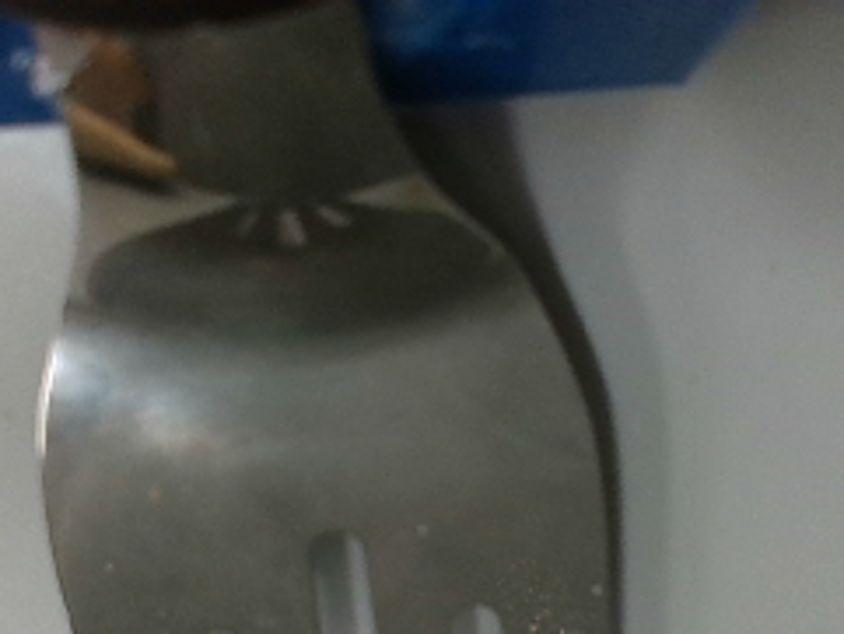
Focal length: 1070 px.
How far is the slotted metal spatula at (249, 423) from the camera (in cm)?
8.0
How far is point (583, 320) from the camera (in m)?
0.08
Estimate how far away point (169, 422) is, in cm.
7.9
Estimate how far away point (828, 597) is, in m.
0.10
